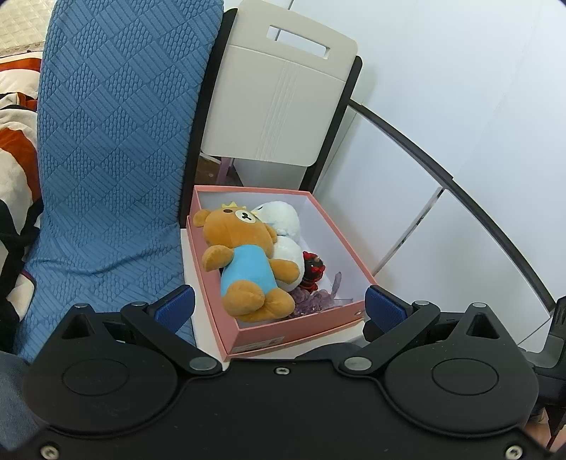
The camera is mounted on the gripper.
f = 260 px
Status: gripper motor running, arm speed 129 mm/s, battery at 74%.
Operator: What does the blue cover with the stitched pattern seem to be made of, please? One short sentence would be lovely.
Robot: It seems to be made of quilted fabric.
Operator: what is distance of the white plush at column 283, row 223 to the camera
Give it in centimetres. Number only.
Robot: 53.5
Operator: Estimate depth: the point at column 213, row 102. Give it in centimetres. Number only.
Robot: 47.6
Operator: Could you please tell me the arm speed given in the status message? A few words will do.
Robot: 129 mm/s
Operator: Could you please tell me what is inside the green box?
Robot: The box is pink; it holds plush toys.
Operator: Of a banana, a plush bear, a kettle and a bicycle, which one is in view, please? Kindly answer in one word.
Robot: Bear
